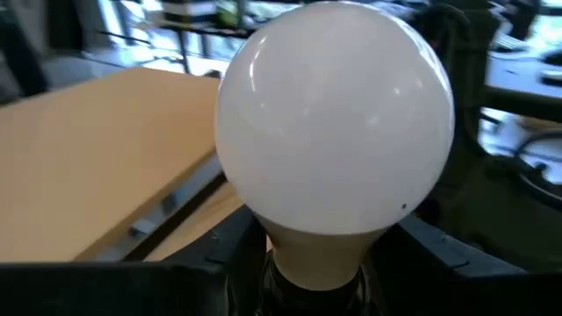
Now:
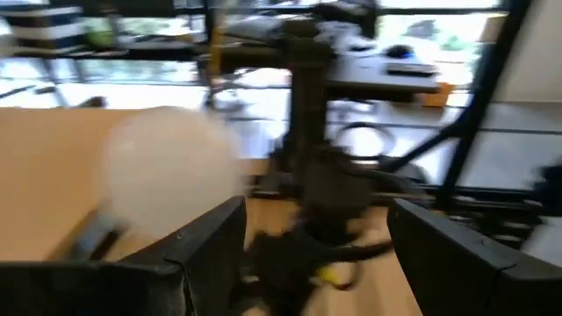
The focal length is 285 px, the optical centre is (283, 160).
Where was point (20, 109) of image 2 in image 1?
[155, 70]
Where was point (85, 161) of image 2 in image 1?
[193, 123]
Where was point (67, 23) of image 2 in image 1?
[205, 1]
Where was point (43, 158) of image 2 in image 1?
[162, 113]
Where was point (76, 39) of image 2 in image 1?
[209, 18]
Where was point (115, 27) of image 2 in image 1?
[242, 8]
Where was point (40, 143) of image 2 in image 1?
[163, 100]
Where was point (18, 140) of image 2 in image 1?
[148, 95]
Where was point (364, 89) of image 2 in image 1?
[513, 98]
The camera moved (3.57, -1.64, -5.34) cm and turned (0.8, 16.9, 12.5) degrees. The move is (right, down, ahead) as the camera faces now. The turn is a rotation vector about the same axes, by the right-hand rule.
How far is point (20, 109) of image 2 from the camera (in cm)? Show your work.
Same point in image 1: (155, 70)
Lens distortion: small
Without the rotation = (155, 70) rotated by (-0.8, -16.9, -12.5) degrees = (14, 102)
Parallax in y = 102 - 109 = -7 px, too small to triangulate
Estimated depth ~ 102.8 cm
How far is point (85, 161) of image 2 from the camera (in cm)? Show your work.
Same point in image 1: (193, 123)
Lens distortion: small
Without the rotation = (193, 123) rotated by (-0.8, -16.9, -12.5) degrees = (82, 155)
Parallax in y = 155 - 161 = -6 px, too small to triangulate
Estimated depth ~ 74.5 cm
